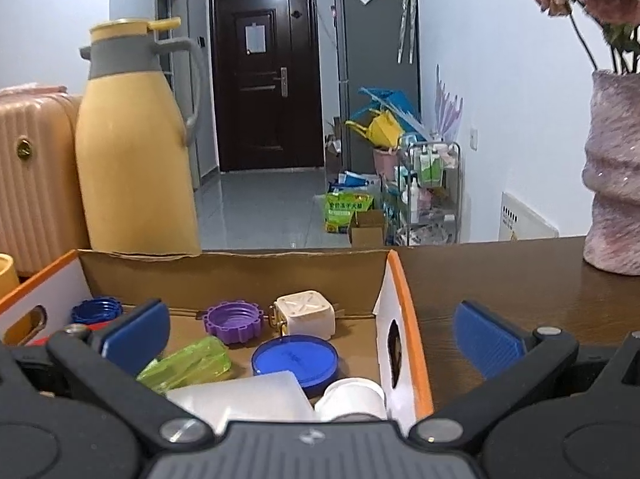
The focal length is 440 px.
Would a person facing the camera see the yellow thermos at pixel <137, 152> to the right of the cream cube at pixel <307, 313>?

Yes

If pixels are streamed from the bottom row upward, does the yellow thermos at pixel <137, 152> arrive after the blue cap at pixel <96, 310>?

Yes

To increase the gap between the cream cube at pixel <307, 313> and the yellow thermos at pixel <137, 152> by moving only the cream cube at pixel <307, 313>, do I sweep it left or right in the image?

Right

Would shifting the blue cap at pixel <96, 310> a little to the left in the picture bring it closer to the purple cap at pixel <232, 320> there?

No

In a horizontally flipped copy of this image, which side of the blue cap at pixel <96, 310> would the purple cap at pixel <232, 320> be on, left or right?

Left

